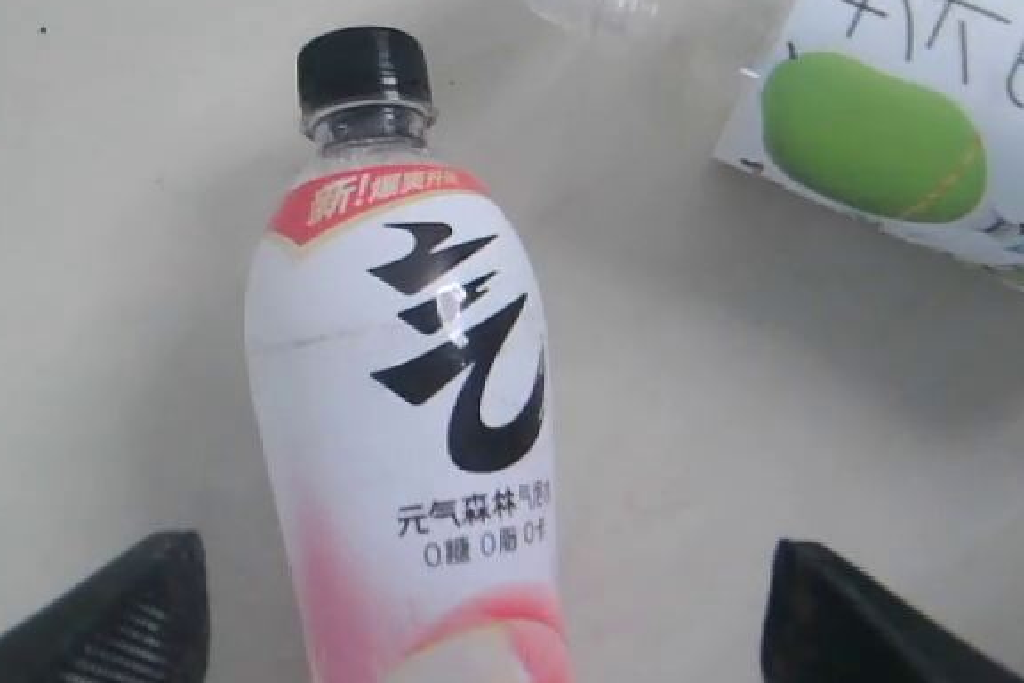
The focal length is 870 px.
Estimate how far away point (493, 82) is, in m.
0.238
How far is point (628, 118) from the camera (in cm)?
23.5
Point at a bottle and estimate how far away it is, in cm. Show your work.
Position in the image: (397, 326)
Opposite edges: (267, 458), (549, 421)
Size in pixels = sqrt((549 - 267)^2 + (458 - 421)^2) = 284 px
Real size ≈ 6.0 cm
Distance from the camera = focal length * real size / size in pixels = 870 * 6.0 / 284 = 18.4 cm
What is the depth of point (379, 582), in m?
0.168
